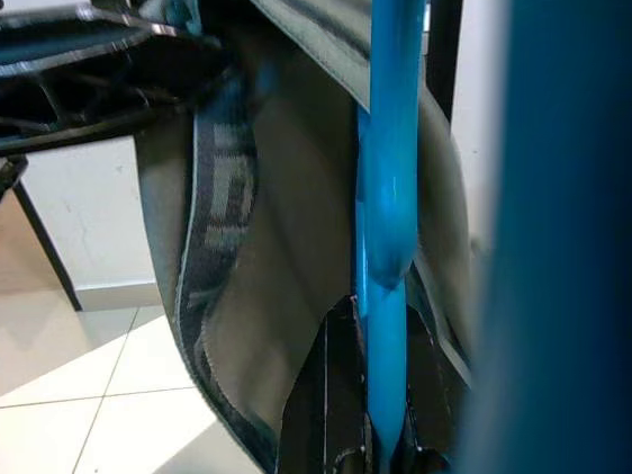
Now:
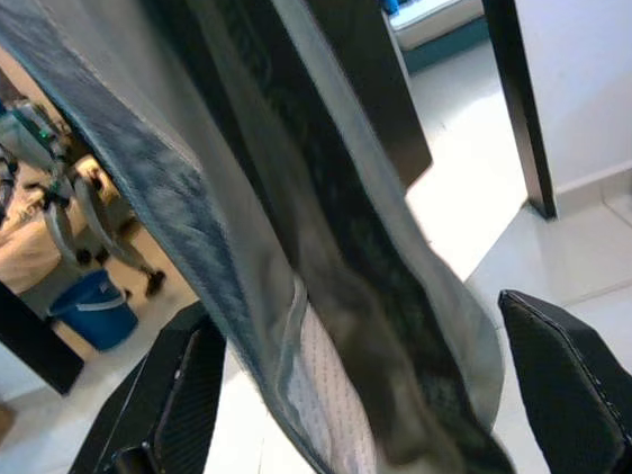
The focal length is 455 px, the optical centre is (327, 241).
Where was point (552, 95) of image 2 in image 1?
[477, 165]
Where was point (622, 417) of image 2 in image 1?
on the gripper
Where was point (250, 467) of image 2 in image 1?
[73, 468]
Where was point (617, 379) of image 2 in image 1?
on the gripper
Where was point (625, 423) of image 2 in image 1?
on the gripper
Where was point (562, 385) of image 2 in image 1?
on the gripper
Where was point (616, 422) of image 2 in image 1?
on the gripper
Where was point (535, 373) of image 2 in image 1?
on the gripper
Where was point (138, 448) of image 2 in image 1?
on the gripper
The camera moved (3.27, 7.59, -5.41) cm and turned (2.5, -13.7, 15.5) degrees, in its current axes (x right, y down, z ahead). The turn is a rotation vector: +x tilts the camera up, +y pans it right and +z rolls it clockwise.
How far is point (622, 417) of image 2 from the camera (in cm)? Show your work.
Match in image 1: it moves with the camera, so can't triangulate
Depth by eye ≈ 7.0 cm
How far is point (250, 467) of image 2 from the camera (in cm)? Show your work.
Match in image 1: (73, 468)
Lens distortion: small
Corrected for the turn = (73, 468) rotated by (-2.5, 13.7, -15.5) degrees = (261, 516)
Parallax in y = 516 − 467 = 49 px
Pixels from centre = 516 − 241 = 275 px
Depth = (focal length × move down − pixels from centre × move ahead) ÷ parallax = (455 × 7.59 − 275 × (-5.41)) ÷ 49 = (3453.45 − (-1487.75)) ÷ 49 = 4941.2 ÷ 49 = 100.8 cm
